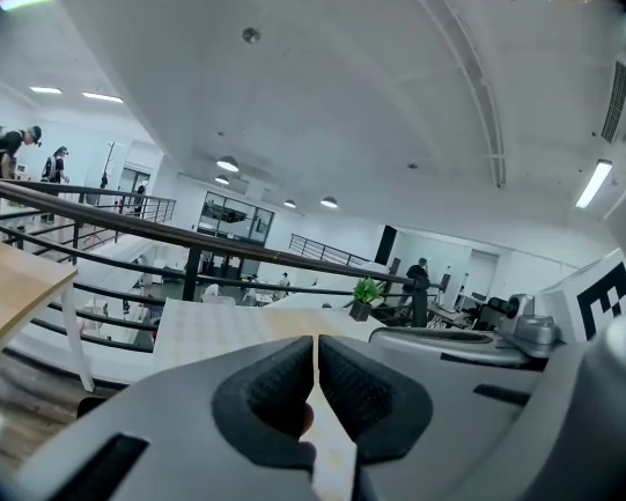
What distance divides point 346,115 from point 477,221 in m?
3.67

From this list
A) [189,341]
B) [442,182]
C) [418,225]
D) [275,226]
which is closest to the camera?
[189,341]

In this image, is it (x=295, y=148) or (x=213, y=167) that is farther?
(x=213, y=167)

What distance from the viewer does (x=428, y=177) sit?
11.447 ft

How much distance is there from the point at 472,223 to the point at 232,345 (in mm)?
4892

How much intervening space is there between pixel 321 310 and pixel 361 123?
128.55 inches

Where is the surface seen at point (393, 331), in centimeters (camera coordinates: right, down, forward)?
(6.0, 6.1, 11.7)

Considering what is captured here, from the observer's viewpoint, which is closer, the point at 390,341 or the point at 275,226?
the point at 390,341

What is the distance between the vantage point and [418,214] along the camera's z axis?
4099 mm

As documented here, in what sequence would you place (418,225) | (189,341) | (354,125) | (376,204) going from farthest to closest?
(376,204) → (418,225) → (354,125) → (189,341)

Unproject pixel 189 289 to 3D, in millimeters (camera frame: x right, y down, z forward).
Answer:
(-671, 214, 823)

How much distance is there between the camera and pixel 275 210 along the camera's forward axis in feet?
23.80

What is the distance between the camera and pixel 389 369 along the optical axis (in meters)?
0.06

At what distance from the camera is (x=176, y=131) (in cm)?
277.3

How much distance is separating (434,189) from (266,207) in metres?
6.03

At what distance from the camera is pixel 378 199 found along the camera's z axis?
467.6cm

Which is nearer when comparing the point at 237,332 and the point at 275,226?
the point at 237,332

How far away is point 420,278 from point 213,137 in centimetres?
527.6

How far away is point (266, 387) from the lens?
0.06 m

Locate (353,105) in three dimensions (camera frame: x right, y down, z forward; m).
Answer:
(0.664, -2.398, 2.358)

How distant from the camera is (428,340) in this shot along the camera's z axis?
9.2 cm

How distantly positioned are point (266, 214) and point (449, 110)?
22.010ft

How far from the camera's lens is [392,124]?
2.49 metres
